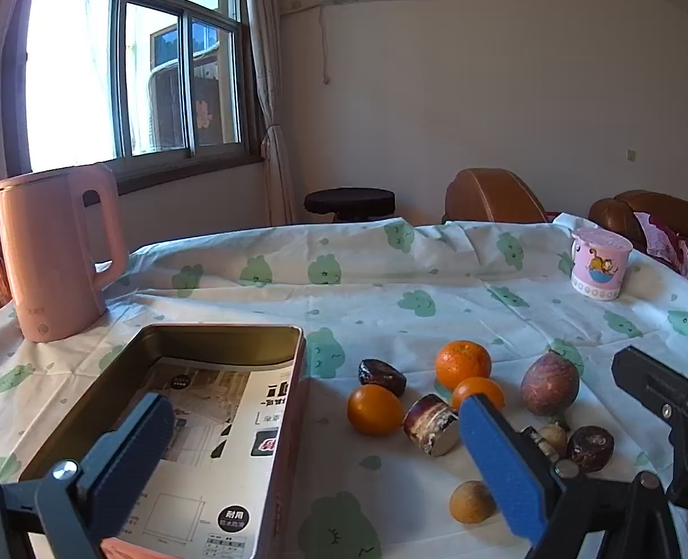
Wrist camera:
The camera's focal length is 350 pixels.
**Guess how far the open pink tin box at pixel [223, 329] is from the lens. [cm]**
Estimated at 27.6 cm.

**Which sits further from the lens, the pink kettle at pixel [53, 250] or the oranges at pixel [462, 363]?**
The farther one is the pink kettle.

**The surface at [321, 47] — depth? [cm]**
That's 220.9 cm.

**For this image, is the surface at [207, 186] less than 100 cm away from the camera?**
no

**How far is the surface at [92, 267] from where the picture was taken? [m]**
I'd say 0.368 m.

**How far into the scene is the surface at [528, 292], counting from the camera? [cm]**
It's about 42.7 cm away.

